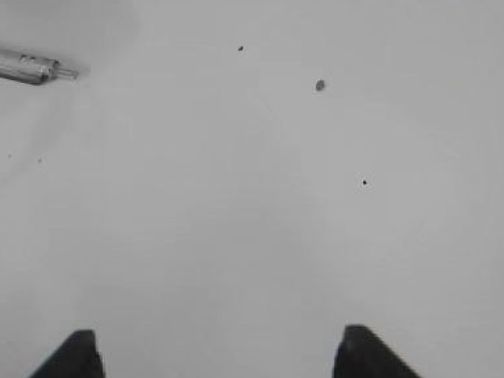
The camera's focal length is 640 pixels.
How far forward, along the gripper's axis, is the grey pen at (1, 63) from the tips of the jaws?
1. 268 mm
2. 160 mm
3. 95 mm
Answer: 1
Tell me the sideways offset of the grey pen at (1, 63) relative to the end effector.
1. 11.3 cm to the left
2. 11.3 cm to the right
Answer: 1
